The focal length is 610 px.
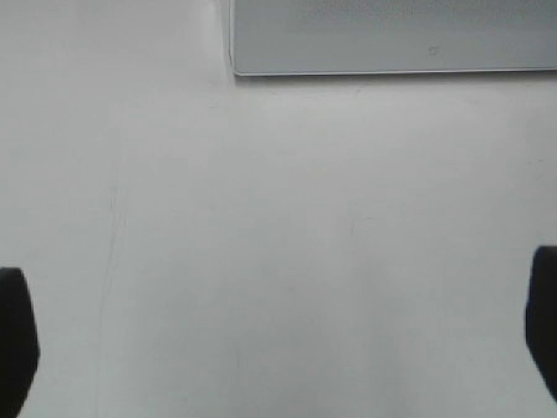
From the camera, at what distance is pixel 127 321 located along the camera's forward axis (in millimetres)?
403

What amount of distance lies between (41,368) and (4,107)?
23.3cm

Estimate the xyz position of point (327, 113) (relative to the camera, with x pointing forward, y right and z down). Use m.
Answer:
(0.524, 0.043, -0.082)

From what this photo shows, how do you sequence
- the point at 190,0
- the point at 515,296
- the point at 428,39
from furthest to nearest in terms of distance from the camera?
the point at 190,0 > the point at 428,39 > the point at 515,296

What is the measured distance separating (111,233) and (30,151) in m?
0.10

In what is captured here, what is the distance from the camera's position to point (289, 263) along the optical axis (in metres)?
0.43

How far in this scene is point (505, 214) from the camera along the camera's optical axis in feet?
1.55

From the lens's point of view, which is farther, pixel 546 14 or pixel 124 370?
pixel 546 14

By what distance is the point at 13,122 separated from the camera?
0.50 m

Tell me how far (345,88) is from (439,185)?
0.416 ft

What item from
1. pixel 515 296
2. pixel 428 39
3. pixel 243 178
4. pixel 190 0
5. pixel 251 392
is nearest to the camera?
pixel 251 392

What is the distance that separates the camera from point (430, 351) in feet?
1.32

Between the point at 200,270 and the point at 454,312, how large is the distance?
173mm

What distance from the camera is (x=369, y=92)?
0.54 m

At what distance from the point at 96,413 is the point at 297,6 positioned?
0.32 m

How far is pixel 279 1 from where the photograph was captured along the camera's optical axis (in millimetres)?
468

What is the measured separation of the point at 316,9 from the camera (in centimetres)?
47.9

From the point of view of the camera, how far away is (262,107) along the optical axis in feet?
1.72

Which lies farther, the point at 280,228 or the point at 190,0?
the point at 190,0

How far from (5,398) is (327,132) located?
419mm

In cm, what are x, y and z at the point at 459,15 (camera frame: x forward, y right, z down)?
(50.2, 15.2, -16.2)

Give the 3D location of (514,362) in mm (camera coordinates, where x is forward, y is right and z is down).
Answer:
(402, 149, 97)
